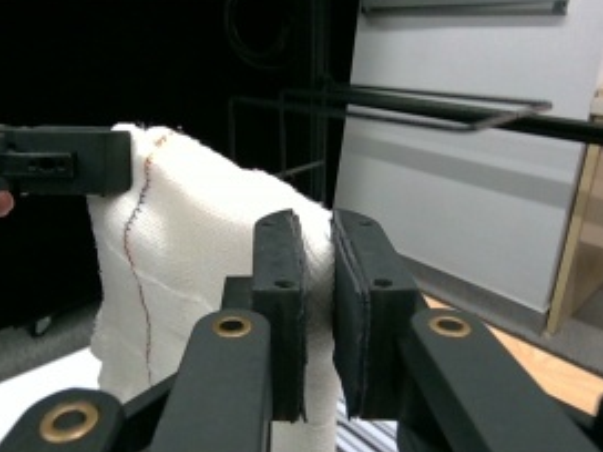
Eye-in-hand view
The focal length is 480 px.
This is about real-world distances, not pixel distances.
* **d(the point at (346, 83), the point at (557, 269)):** 0.84 m
* **closer to camera (the point at (486, 280) vs the point at (369, 289)):** the point at (369, 289)
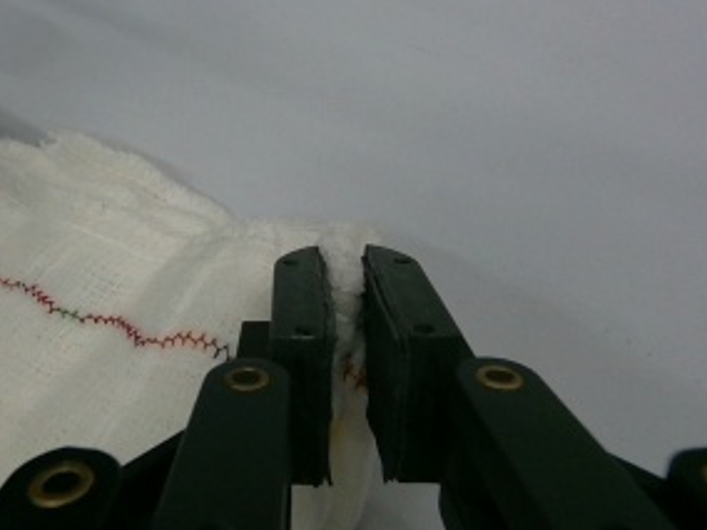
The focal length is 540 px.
* **d(the point at (302, 327), the point at (51, 128)):** 0.15 m
* **closer to camera (the point at (290, 294) vs the point at (631, 138)):** the point at (290, 294)
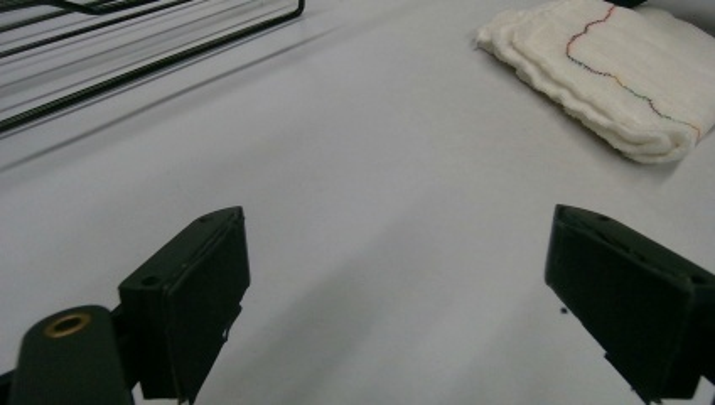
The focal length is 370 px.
* **d(the point at (164, 19), the point at (532, 49)):** 0.24 m
* **closer to camera (the point at (493, 102) vs the point at (688, 73)):** the point at (493, 102)
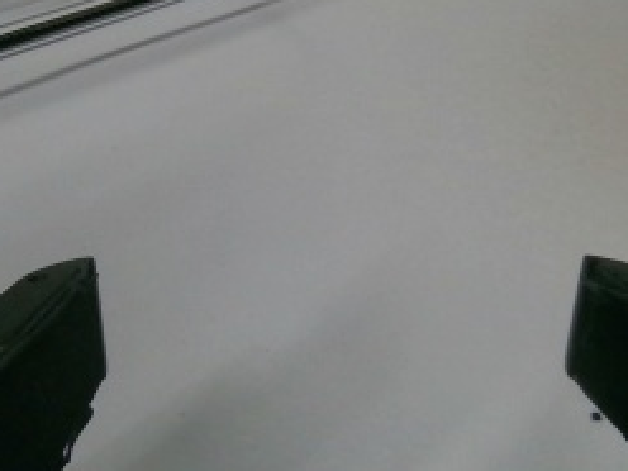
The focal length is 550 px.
* **d(the point at (596, 431), the point at (193, 140)):** 0.15 m
* **closer to camera (the point at (596, 431) vs the point at (193, 140)):** the point at (596, 431)
